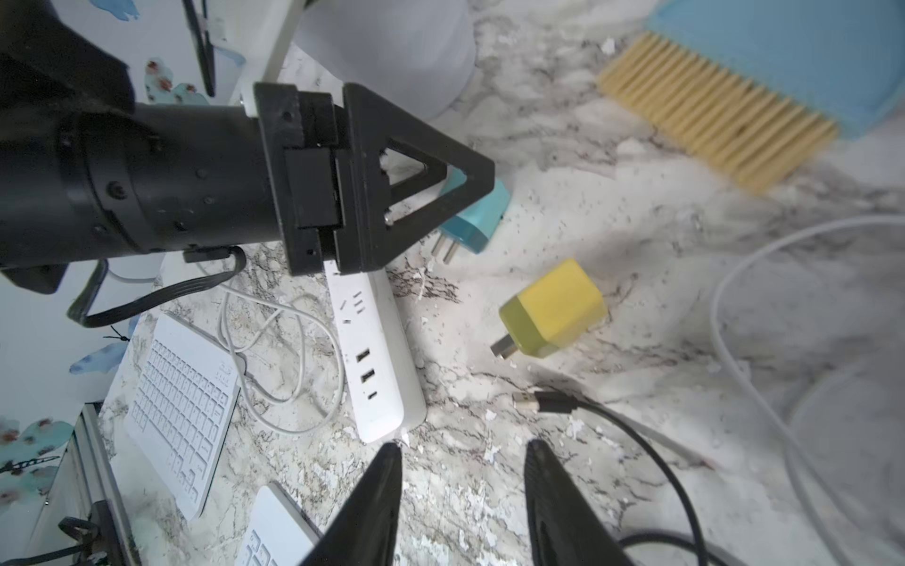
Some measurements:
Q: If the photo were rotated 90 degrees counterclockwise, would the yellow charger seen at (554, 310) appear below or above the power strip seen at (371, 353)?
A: Above.
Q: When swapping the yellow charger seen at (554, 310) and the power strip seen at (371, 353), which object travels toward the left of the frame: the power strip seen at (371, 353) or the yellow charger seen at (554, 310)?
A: The yellow charger.
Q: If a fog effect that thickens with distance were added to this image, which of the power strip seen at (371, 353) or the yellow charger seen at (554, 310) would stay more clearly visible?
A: The yellow charger.
